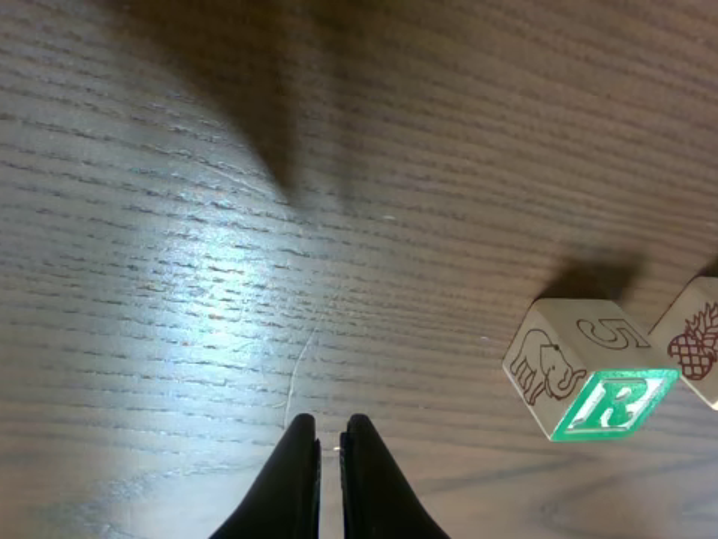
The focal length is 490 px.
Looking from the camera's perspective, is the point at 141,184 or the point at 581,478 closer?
the point at 141,184

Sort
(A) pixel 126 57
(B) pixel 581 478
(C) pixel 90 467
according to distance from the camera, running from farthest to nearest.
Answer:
(B) pixel 581 478
(C) pixel 90 467
(A) pixel 126 57

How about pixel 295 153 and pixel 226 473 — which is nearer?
pixel 295 153

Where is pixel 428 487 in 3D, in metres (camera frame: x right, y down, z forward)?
(0.029, 0.091, 0.205)

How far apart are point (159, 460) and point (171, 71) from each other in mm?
124

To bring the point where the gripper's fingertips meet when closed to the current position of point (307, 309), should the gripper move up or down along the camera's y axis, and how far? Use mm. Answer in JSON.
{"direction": "up", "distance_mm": 23}

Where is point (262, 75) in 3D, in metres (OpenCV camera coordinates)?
(-0.019, -0.039, 0.096)

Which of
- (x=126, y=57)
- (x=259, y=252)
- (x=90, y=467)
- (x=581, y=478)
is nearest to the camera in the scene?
(x=126, y=57)

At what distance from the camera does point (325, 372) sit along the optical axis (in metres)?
0.15

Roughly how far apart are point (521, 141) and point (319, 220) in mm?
52

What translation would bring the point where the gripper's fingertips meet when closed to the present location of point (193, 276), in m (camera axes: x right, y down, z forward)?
(-0.034, -0.032, 0.024)

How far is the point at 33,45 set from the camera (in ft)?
0.27

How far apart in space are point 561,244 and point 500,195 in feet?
0.09

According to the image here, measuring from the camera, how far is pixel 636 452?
0.23 m

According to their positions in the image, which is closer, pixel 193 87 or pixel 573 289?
pixel 193 87

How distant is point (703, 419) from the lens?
223 millimetres

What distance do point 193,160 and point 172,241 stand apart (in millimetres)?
21

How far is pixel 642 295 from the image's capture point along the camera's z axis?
16.3cm

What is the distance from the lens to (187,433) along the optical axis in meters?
0.15

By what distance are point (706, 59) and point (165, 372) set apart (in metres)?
0.16

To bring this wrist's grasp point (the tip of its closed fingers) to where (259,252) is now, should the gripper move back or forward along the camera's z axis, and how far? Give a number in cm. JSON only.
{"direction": "forward", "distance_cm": 2.4}

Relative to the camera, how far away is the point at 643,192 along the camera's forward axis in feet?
0.45

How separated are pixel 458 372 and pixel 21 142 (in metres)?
0.14

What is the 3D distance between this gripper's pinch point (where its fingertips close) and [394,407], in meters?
0.08

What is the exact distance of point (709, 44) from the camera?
4.57 inches

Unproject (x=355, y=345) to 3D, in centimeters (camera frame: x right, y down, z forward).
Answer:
(-0.1, 2.3, 14.6)

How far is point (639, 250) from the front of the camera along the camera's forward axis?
0.15 meters
